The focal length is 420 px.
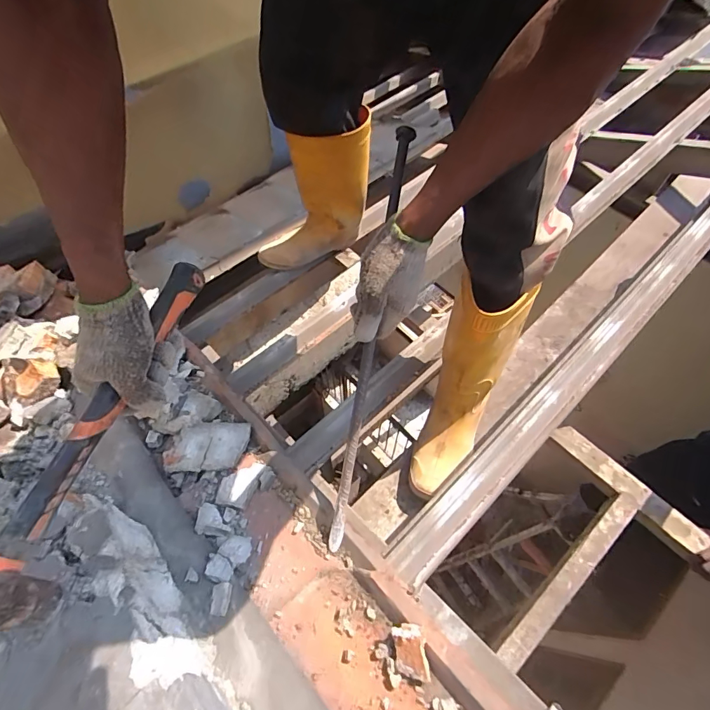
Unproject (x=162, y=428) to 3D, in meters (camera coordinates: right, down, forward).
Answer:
(-0.296, 0.114, 0.646)

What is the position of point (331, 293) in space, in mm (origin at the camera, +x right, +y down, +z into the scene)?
(-64, -165, 1132)

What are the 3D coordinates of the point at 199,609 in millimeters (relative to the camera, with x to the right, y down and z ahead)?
(-161, 264, 435)

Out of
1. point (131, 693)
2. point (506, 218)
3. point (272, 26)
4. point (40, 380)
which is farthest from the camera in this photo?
point (40, 380)

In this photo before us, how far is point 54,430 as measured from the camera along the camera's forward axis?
26.53 inches

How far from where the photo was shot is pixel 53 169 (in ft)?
1.074

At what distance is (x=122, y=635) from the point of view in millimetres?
356

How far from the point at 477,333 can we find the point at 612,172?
0.768 meters

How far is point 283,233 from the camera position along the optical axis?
46.69 inches

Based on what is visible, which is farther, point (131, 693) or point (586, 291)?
point (586, 291)

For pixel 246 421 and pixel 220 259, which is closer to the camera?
pixel 246 421

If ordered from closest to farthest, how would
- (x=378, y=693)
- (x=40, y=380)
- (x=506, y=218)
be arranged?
(x=378, y=693)
(x=506, y=218)
(x=40, y=380)

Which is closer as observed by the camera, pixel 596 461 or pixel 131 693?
pixel 131 693

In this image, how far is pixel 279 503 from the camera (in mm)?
539

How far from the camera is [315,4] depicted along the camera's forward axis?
55.5cm

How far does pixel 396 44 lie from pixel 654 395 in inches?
58.01

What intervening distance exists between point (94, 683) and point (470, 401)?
55.0 centimetres

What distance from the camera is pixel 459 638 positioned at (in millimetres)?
462

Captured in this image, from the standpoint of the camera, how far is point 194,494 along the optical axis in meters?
0.569

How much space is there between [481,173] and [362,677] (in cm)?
48.9

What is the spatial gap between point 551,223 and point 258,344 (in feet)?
2.476

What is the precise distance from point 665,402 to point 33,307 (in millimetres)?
1860

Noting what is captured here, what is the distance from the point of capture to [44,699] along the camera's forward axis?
33.5 cm
